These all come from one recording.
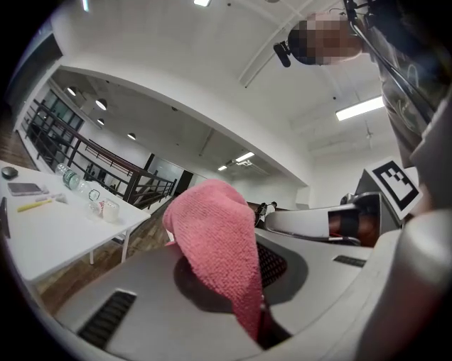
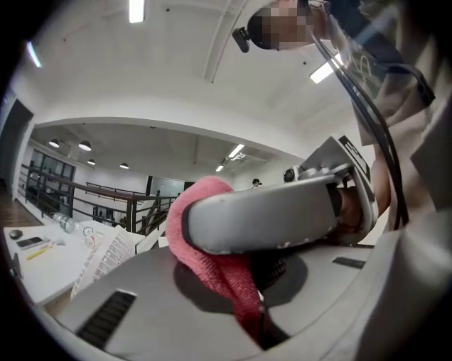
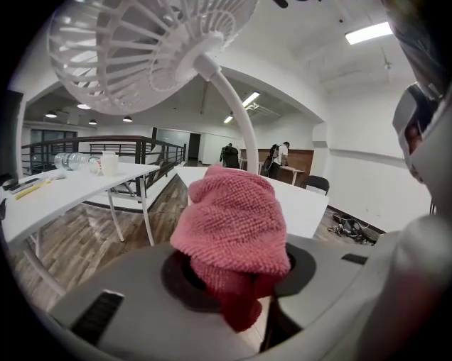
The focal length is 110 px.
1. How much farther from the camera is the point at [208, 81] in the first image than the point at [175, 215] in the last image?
0.20 metres.
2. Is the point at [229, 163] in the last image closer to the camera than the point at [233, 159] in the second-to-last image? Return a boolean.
True
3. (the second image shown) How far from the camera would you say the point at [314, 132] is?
2.16 metres.
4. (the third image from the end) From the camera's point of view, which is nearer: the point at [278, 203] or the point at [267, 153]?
The point at [267, 153].
